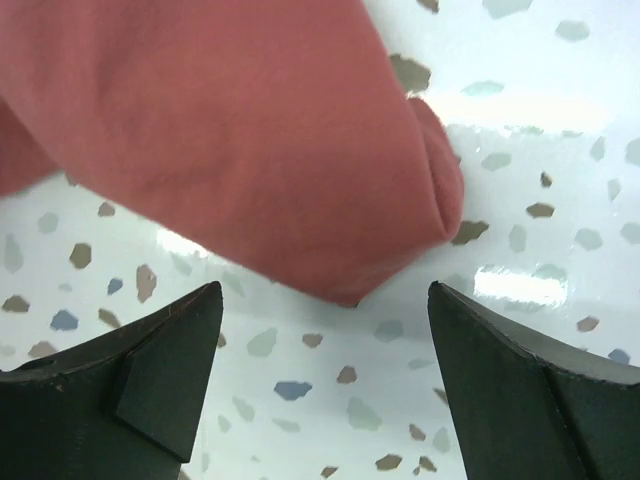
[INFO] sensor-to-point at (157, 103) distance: 14.2 cm
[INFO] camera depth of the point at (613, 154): 15.2 cm
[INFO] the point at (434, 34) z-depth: 15.5 cm
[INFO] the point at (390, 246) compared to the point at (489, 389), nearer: The point at (489, 389)
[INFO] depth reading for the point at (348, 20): 13.6 cm
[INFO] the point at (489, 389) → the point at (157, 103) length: 14.1 cm
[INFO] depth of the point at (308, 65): 13.6 cm
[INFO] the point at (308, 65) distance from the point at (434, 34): 5.7 cm
